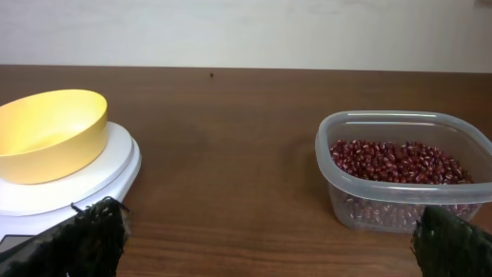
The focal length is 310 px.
the pale yellow bowl at (40, 137) left-right relation to gripper - left
the white scale at (16, 209) camera range - 0.27 m
L/R of the white scale at (16, 209) w.r.t. gripper - left
jaw tips to the pale yellow bowl at (40, 137) forward along the gripper's pointing direction - 0.22 m
